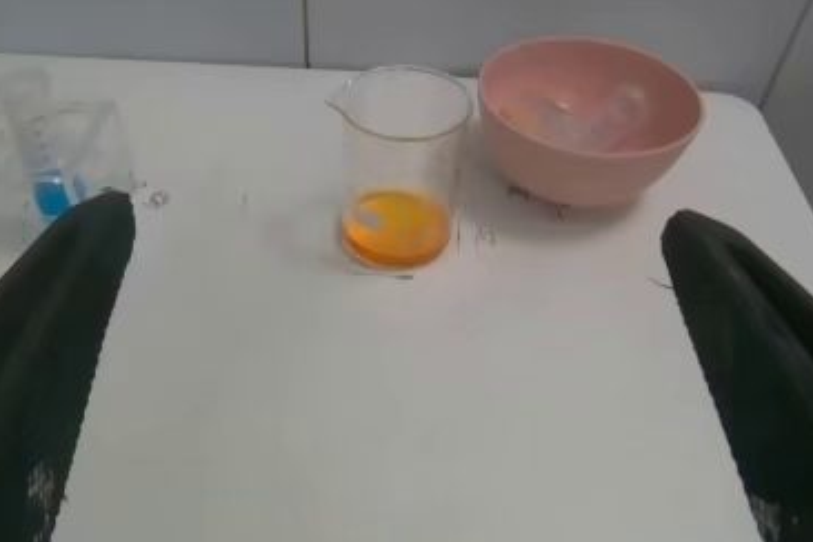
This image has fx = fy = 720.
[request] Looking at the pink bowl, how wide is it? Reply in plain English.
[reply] roughly 14.4 cm
